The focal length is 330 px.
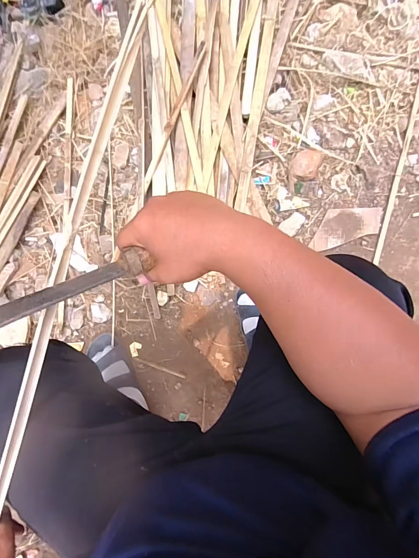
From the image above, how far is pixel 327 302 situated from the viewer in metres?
0.28

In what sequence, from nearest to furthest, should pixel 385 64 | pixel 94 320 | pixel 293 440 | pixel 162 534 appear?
pixel 162 534, pixel 293 440, pixel 94 320, pixel 385 64

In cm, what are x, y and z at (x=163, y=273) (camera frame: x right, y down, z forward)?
(-4.8, -0.3, 32.9)

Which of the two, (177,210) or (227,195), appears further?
(227,195)

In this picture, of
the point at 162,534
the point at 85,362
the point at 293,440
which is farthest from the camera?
the point at 85,362

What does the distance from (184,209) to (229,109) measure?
620 mm

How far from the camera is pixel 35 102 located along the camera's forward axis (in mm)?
889

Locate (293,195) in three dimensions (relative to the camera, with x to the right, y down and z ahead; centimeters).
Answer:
(19.5, -19.0, 83.6)

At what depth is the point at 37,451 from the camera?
35.8cm

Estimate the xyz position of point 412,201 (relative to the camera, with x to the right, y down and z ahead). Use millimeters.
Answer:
(473, -171, 841)

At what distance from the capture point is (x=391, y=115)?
0.87 m

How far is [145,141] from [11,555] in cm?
83.9

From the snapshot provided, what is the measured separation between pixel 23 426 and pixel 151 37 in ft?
3.03

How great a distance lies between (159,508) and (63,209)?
739 millimetres

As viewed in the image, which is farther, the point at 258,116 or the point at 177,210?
the point at 258,116

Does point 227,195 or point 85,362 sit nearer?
point 85,362

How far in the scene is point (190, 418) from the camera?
74.7 cm

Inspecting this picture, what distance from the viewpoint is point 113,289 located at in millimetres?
798

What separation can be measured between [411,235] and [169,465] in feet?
2.48

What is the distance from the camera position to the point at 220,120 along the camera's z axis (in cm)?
82.9

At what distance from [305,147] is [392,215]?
0.847 feet

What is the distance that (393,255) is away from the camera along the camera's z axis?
0.81 meters

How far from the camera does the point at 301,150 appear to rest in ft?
2.77
